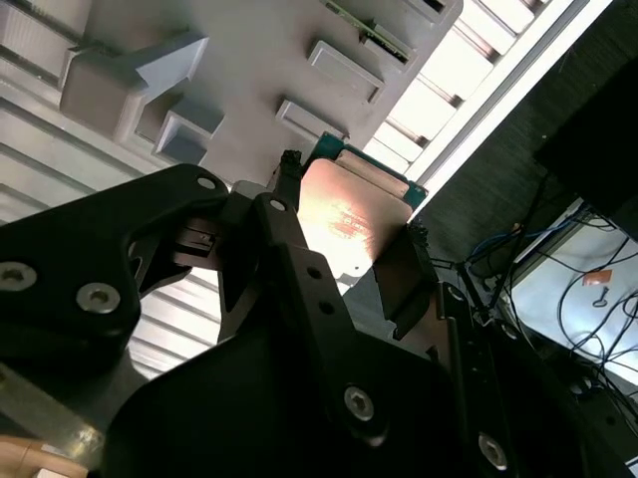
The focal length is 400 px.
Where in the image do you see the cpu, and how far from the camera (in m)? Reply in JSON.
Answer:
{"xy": [348, 215], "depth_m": 0.147}

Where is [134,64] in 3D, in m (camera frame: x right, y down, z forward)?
(-0.083, -0.079, 0.178)

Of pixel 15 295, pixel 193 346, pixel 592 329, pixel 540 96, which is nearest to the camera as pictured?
pixel 15 295

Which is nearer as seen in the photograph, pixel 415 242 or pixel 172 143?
pixel 415 242

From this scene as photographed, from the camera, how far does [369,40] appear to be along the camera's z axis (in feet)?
0.84

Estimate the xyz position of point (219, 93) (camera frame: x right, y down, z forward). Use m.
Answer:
(-0.074, -0.109, 0.299)

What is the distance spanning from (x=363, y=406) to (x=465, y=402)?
0.02m

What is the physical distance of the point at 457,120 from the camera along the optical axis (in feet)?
1.04

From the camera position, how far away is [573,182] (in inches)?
41.24

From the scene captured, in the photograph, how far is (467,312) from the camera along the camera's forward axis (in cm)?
10.9

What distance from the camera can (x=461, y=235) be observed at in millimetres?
1401

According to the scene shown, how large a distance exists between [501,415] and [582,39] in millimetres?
1307

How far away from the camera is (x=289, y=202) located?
0.11 m

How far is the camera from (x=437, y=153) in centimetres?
33.3

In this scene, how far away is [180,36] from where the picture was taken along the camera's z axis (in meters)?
0.26

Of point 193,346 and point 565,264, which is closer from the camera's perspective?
point 193,346

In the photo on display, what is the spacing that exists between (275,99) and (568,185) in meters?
1.04

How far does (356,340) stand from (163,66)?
0.20 m
